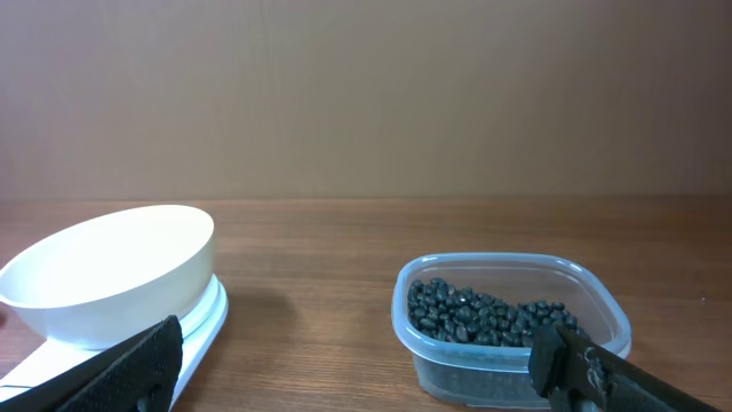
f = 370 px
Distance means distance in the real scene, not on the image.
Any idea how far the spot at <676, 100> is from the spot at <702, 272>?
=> 0.26 m.
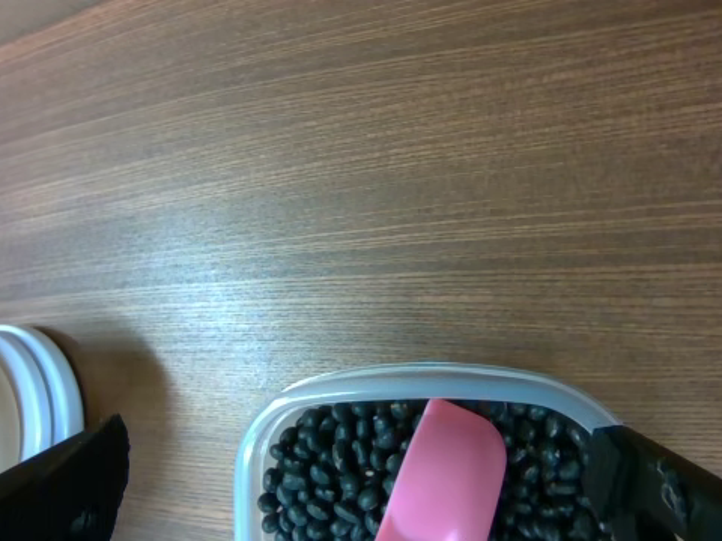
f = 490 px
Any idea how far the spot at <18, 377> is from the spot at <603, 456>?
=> 0.35 m.
